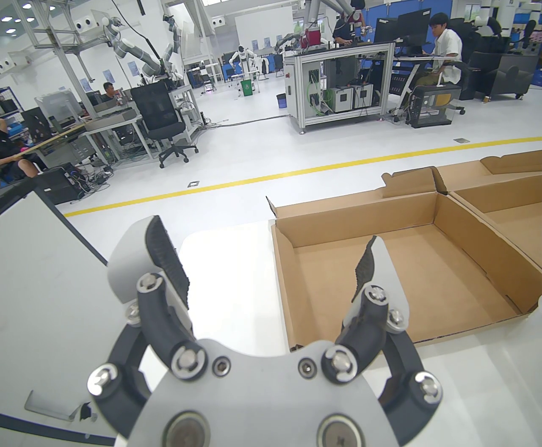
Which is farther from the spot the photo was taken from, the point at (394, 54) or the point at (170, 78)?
The point at (170, 78)
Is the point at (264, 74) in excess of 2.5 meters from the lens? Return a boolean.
True
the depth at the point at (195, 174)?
Roughly 2.61 meters
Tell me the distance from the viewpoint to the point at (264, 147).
Roughly 2.84 meters
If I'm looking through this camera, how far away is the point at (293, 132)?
Roughly 3.07 meters
